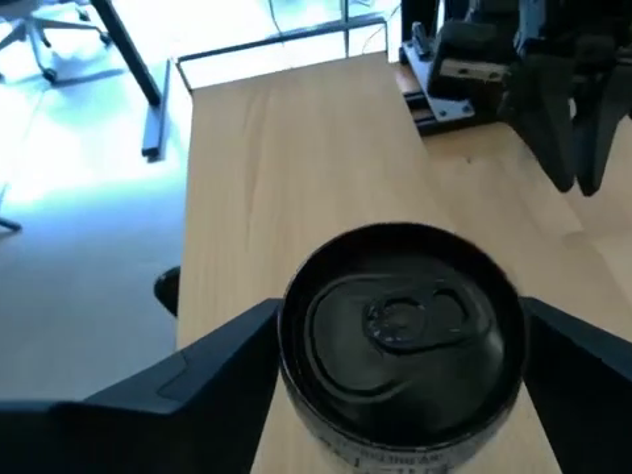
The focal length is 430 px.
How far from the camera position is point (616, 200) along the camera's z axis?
1.469ft

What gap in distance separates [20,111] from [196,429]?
284.3cm

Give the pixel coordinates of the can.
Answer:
(402, 329)

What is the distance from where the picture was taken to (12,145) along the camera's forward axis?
217.7 cm

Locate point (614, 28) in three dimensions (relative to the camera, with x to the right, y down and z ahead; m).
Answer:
(0.181, -0.127, 0.243)

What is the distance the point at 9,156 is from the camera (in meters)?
2.125

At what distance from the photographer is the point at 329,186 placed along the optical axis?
0.328 m

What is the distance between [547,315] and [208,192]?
293 millimetres

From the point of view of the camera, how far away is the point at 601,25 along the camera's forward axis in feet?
0.801

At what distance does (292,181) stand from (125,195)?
1674 millimetres

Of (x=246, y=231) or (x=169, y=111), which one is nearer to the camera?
(x=246, y=231)

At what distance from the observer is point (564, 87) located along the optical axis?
0.824 ft

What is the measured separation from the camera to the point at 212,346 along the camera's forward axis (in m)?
0.080

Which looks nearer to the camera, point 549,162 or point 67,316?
point 549,162

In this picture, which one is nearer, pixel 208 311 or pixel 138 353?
pixel 208 311

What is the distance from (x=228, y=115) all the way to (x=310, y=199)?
13.6 cm

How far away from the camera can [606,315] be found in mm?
378

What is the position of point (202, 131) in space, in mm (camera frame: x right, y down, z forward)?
(-101, -95, 393)
